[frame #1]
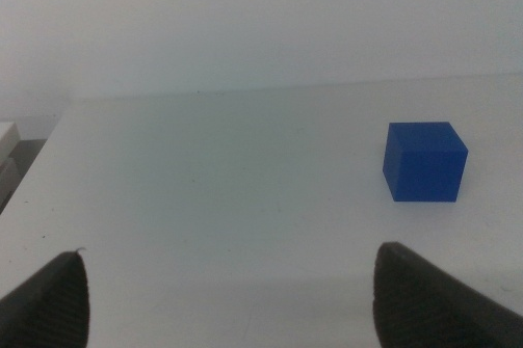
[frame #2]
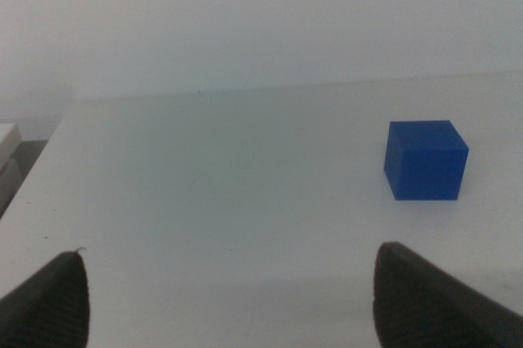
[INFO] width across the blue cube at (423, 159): 67 millimetres
